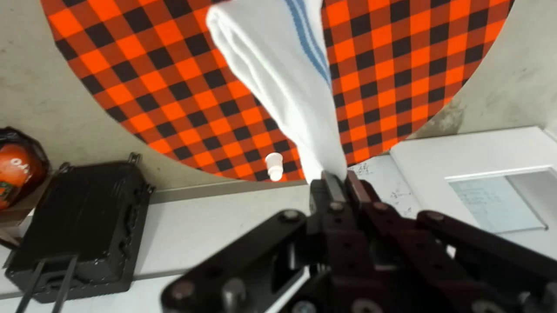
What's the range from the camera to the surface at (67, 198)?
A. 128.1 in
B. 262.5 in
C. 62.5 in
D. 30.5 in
C
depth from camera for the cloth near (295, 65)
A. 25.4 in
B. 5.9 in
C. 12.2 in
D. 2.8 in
B
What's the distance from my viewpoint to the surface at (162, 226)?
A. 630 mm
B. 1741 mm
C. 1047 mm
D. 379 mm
B
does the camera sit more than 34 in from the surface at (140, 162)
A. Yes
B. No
A
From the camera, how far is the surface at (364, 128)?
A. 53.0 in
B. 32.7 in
B
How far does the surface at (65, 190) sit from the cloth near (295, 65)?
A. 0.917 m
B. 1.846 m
B
